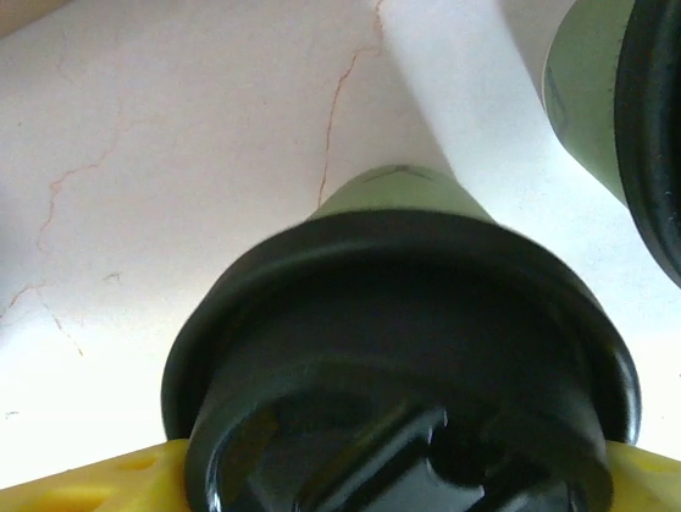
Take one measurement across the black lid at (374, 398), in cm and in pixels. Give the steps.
Actual size ≈ 8.8 cm
Opposite edges: (164, 398), (637, 398)
Apparent size = 637 - 164 = 473 px
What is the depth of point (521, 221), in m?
0.186
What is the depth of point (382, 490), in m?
0.075
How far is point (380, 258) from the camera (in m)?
0.077
